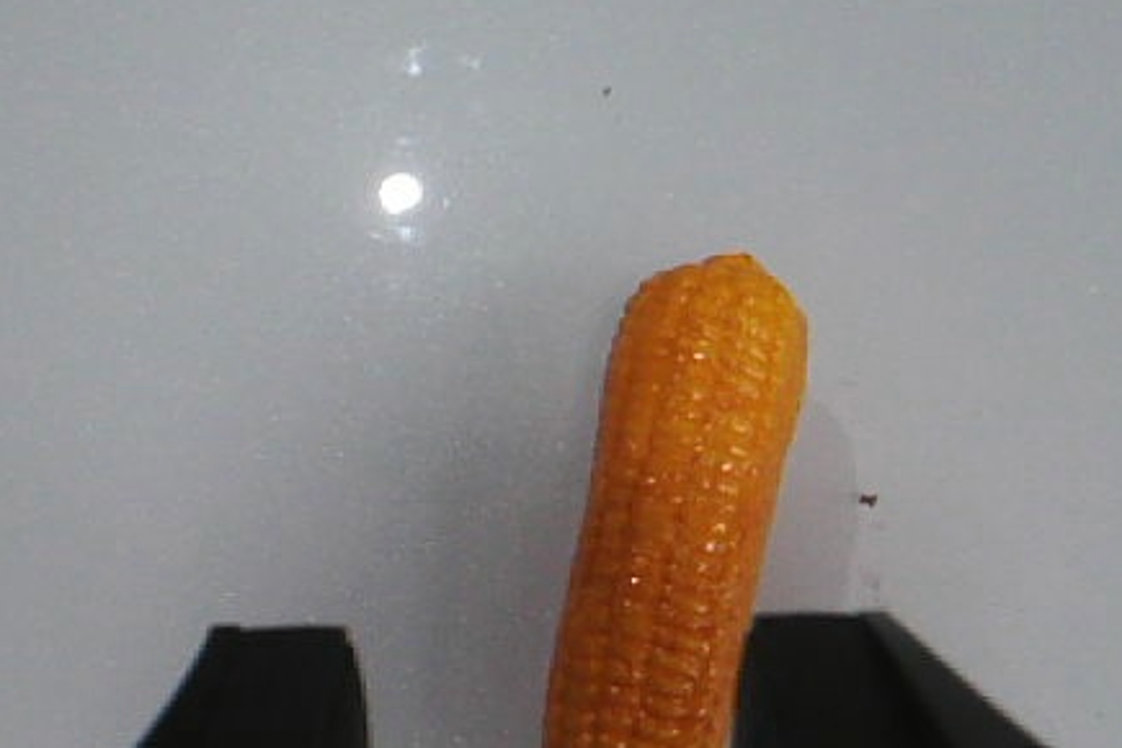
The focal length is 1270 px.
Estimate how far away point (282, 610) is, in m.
0.31
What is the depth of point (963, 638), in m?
0.29
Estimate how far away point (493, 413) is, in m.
0.32
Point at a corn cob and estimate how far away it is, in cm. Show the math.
Position in the image: (702, 388)
Edge pixels: (575, 553), (758, 587)
Span in the image = sqrt((758 - 575)**2 + (587 - 553)**2) = 186 px
Real span ~ 3.8 cm
Distance = focal length * real span / span in the image = 1270 * 3.8 / 186 = 25.9 cm
